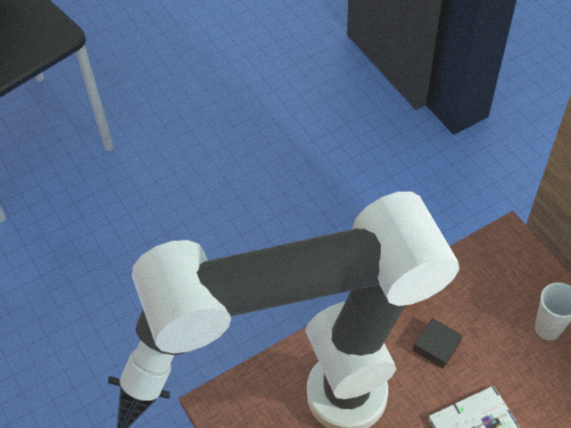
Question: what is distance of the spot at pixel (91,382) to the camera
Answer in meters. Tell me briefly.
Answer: Somewhere near 2.35 m.

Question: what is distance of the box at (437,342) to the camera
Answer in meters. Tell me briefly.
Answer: Somewhere near 1.63 m.

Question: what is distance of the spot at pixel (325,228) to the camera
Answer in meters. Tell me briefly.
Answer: Somewhere near 2.60 m.

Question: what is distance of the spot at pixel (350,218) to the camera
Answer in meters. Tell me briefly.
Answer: Somewhere near 2.61 m.

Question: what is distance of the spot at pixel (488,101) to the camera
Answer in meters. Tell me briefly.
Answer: Somewhere near 2.73 m.

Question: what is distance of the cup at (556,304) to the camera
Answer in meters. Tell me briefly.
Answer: Somewhere near 1.65 m.

